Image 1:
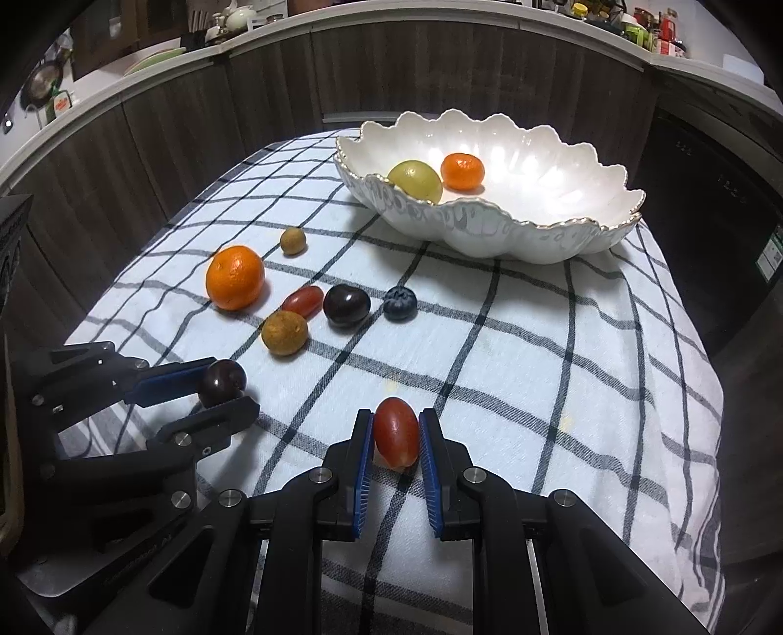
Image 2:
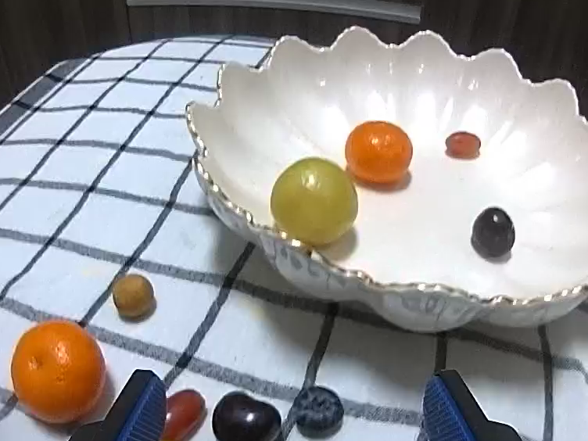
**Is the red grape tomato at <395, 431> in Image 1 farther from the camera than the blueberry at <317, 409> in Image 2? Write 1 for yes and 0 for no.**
0

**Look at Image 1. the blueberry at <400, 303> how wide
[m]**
0.021 meters.

